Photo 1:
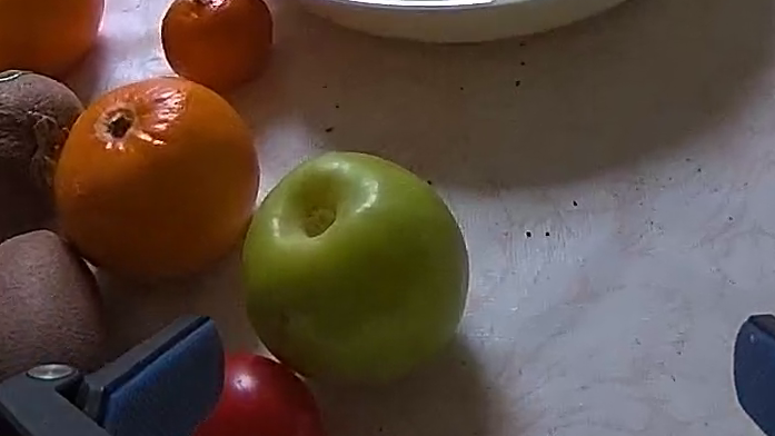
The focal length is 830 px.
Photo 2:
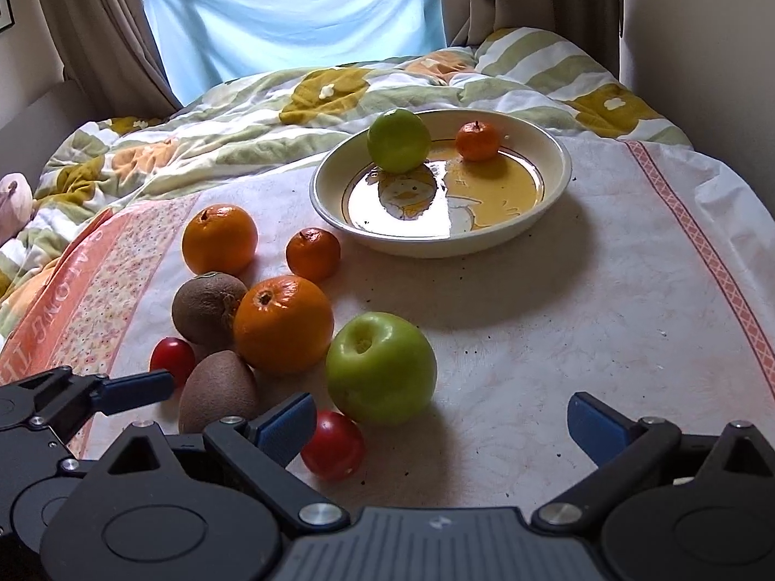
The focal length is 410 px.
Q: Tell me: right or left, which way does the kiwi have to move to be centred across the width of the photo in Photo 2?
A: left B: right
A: B
